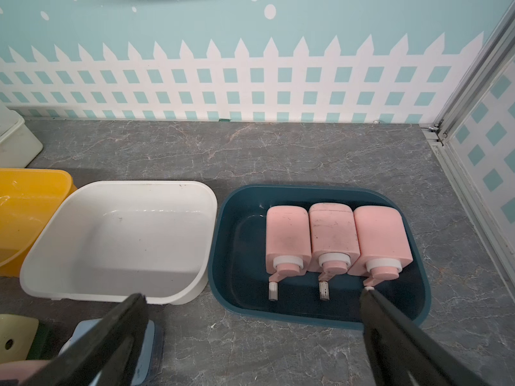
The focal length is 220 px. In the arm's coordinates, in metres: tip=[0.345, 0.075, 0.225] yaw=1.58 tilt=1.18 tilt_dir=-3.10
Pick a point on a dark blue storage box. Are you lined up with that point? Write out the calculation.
Dark blue storage box: at (298, 190)
Spot straight below the gripper: (265, 359)
Error right in the picture ~ 0.058 m
Error up in the picture ~ 0.183 m
Picture right, in the arm's axes = (cos(yaw), sin(yaw)) = (cos(1.58), sin(1.58)) = (-0.009, 1.000)
Picture up, in the arm's axes = (-sin(yaw), cos(yaw)) = (-1.000, -0.009)
Move = error right * picture right + error up * picture up = 0.058 * (-0.009, 1.000) + 0.183 * (-1.000, -0.009) = (-0.184, 0.056) m
New position = tip + move = (0.345, 0.075) + (-0.184, 0.056) = (0.161, 0.131) m
Length of the move = sqrt((-0.184)**2 + 0.056**2) = 0.192 m
Lined up (within 0.02 m)? 0.192 >= 0.02, so no
